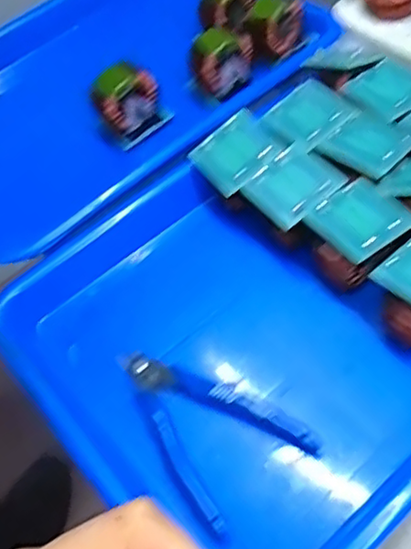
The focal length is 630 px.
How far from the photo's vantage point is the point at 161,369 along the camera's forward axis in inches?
14.42

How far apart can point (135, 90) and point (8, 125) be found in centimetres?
19.4

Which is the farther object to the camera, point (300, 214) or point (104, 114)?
point (104, 114)

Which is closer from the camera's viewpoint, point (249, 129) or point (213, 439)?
point (213, 439)

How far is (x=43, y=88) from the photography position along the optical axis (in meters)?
0.610

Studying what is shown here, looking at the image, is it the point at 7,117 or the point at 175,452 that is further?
the point at 7,117

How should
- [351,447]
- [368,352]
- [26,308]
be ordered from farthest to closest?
1. [26,308]
2. [368,352]
3. [351,447]

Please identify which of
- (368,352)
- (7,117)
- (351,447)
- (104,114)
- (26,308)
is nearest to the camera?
(351,447)

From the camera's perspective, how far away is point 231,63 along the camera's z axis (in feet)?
1.570

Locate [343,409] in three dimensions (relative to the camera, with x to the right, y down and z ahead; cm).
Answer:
(7.5, 7.3, 33.9)

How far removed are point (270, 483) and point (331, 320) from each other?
0.103 m

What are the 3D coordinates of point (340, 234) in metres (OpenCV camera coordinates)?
(0.076, -0.023, 0.351)

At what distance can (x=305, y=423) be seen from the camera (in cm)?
32.9

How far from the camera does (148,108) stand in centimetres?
48.8

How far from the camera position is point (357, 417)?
0.335 metres

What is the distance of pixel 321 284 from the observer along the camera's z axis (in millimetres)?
383

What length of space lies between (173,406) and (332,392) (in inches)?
3.50

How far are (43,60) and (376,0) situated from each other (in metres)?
0.313

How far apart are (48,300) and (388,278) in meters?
0.213

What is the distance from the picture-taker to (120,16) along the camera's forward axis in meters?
0.621

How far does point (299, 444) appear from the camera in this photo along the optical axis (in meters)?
0.323

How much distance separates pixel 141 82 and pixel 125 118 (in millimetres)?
31

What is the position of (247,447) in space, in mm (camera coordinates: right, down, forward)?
(22, 91, 334)
